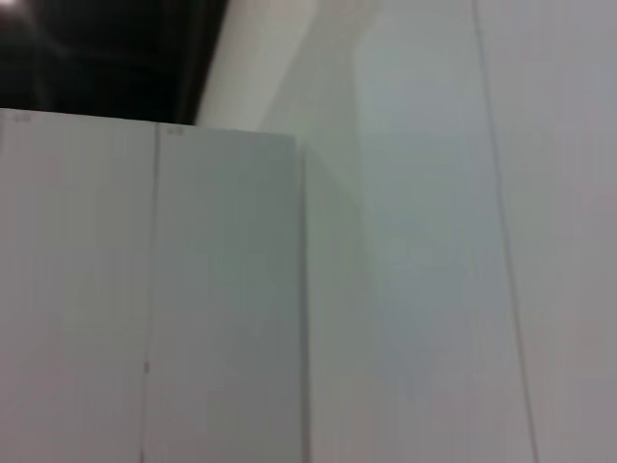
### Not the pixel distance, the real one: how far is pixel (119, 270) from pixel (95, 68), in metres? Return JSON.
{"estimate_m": 2.66}

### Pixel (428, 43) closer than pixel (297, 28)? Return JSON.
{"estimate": true}

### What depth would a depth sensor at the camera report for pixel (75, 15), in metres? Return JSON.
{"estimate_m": 3.58}

